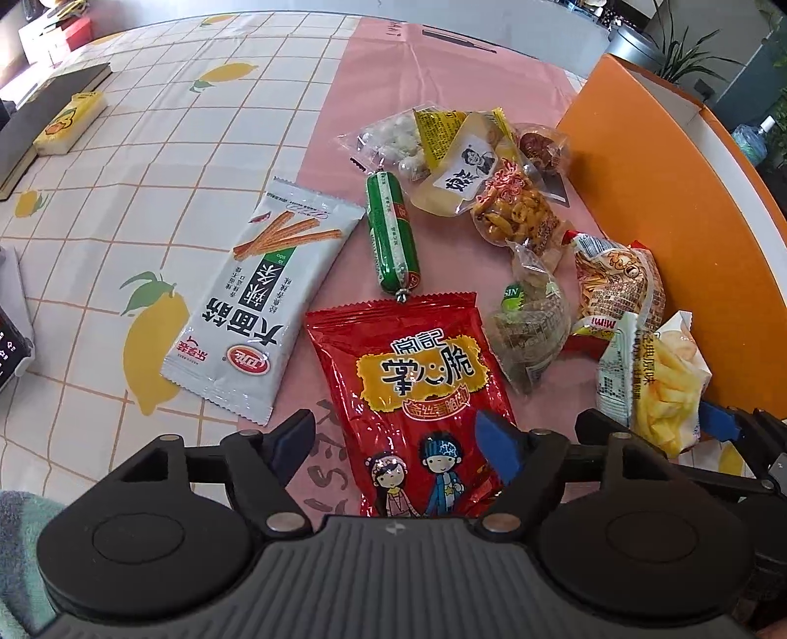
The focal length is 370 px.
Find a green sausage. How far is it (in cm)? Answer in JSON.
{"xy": [392, 236], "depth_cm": 19.6}
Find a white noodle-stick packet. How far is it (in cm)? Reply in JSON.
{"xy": [266, 305], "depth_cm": 17.9}
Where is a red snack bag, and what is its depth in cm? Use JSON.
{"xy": [413, 374], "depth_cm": 16.5}
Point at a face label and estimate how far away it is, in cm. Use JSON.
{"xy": [463, 172], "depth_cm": 22.6}
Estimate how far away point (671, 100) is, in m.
0.24
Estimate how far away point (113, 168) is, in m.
0.20
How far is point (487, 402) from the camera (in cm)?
16.4
